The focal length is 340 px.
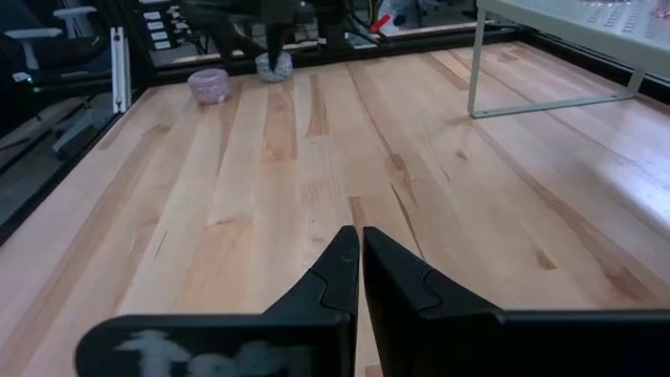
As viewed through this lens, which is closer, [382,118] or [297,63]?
[382,118]

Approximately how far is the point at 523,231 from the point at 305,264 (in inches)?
6.81

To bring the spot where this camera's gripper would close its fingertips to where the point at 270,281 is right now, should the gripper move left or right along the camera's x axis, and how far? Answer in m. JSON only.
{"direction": "left", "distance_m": 0.056}

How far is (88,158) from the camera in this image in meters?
0.424

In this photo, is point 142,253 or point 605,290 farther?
point 142,253

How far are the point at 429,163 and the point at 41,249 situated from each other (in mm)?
370

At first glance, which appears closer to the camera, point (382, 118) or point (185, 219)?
point (185, 219)

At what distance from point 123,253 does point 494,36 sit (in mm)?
710

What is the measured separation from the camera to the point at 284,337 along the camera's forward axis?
0.111 feet

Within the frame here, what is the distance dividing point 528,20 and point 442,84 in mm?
232

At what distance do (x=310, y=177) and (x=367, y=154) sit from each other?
72 mm

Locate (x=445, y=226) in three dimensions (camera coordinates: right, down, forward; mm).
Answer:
(92, 33, 278)

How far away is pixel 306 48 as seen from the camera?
2.173 ft

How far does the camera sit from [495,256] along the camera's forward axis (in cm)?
24.9

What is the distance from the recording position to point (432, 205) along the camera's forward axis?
0.982ft

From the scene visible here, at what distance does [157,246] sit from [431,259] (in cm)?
22.6

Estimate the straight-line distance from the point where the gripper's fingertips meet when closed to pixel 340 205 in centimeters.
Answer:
20.1

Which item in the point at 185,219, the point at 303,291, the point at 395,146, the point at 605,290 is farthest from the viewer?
the point at 395,146

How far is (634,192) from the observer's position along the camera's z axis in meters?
0.291

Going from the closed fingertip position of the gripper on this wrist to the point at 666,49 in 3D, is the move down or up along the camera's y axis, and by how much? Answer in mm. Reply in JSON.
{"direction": "up", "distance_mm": 91}

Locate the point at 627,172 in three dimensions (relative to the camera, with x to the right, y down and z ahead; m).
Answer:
(0.274, -0.014, 0.313)

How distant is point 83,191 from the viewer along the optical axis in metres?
0.366

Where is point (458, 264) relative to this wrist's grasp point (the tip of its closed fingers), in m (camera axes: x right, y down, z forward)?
(0.080, 0.038, 0.137)

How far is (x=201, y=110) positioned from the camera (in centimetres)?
51.9

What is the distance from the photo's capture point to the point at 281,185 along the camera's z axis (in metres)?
0.343

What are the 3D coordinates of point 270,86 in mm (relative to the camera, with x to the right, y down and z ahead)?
(-106, -170, 577)

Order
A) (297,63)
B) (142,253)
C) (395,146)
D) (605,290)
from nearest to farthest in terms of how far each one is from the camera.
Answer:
(605,290) → (142,253) → (395,146) → (297,63)
